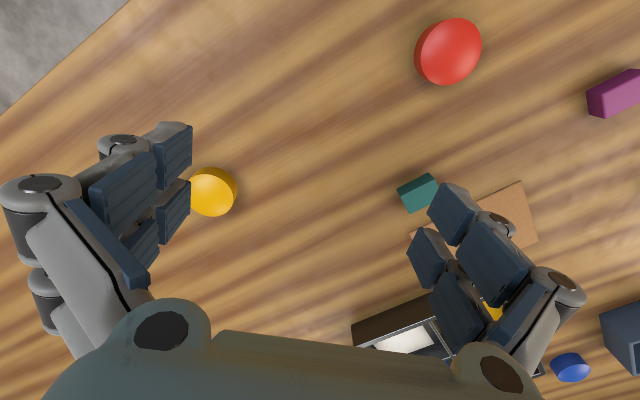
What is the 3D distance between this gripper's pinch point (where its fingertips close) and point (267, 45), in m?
0.207

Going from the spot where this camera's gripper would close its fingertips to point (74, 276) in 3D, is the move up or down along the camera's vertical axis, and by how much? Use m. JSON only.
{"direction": "down", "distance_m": 0.017}

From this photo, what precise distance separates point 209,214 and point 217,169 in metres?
0.055

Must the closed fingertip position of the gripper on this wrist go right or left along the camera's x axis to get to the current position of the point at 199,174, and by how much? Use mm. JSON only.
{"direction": "left", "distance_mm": 131}

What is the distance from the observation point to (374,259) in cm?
41.7

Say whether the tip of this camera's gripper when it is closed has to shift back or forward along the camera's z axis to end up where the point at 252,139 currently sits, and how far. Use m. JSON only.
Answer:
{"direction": "forward", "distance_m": 0.180}

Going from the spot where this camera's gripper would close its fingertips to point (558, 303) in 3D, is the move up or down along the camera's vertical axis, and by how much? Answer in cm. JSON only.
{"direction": "down", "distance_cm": 3.2}

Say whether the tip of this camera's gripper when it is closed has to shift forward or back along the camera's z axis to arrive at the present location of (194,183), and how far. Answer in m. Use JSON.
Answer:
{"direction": "forward", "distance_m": 0.176}

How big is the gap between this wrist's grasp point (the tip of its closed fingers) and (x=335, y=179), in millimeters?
208

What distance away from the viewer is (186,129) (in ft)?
0.406

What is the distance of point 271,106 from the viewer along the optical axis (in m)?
0.311

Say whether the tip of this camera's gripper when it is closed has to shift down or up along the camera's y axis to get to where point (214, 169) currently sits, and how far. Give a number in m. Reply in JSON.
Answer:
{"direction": "up", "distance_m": 0.034}

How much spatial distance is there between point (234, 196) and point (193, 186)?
1.81 inches

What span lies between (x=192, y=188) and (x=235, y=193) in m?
0.048

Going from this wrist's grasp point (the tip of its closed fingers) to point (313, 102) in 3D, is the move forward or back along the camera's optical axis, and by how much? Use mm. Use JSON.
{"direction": "forward", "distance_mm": 161}

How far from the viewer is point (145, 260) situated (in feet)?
0.363

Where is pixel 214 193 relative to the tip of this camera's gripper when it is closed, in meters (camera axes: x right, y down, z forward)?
(-0.116, -0.006, 0.180)

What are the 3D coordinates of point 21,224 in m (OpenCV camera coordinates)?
(-0.069, 0.006, 0.067)

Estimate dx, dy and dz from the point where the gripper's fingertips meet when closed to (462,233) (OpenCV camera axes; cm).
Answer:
(6.6, 1.6, -2.1)

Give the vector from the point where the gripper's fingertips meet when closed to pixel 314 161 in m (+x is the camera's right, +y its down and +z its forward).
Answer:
(-0.003, -0.044, 0.194)
